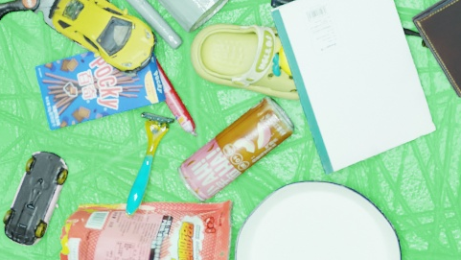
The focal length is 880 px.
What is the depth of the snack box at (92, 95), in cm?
111.0
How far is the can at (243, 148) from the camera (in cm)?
108.2
